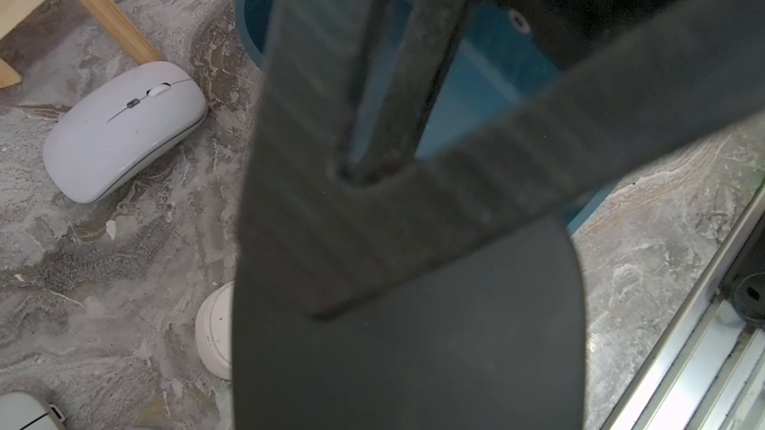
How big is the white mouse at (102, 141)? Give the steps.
Real size ~ 10.6 cm
Endpoints: (51, 179), (189, 77)
Apparent size = sqrt((189 - 51)**2 + (179 - 77)**2) = 172 px
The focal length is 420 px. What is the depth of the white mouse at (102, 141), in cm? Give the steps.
Depth = focal length * real size / apparent size = 420 * 10.6 / 172 = 25.9 cm
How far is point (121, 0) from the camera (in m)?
0.31
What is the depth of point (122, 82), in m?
0.27
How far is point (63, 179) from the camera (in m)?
0.27
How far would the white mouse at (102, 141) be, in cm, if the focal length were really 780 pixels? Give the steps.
Depth = focal length * real size / apparent size = 780 * 10.6 / 172 = 48.1 cm
